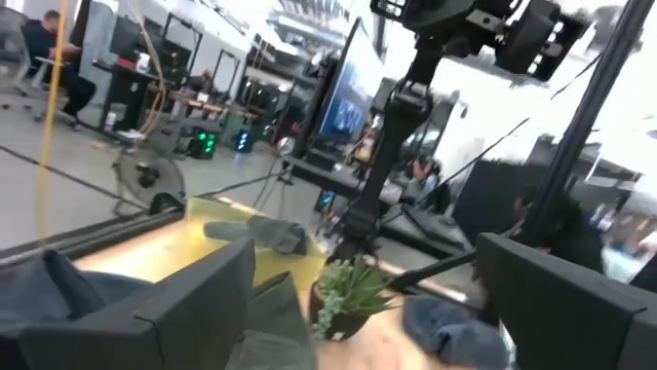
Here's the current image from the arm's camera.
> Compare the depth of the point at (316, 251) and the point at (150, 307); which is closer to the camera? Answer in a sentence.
Between the point at (316, 251) and the point at (150, 307), the one that comes first in depth is the point at (150, 307).
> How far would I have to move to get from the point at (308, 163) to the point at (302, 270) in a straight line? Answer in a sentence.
A string stretched from the point at (308, 163) to the point at (302, 270) would measure 0.76 m.
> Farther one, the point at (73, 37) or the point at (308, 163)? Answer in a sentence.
From the camera's viewpoint, the farther of the point at (73, 37) and the point at (308, 163) is the point at (73, 37).
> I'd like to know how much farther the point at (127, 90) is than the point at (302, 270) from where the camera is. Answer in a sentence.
The range offset of the point at (127, 90) beyond the point at (302, 270) is 3.91 m.
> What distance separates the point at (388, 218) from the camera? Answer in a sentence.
The point at (388, 218) sits 1.28 m from the camera.
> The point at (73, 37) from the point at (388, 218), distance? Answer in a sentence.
The point at (73, 37) and the point at (388, 218) sit about 4.89 m from each other.
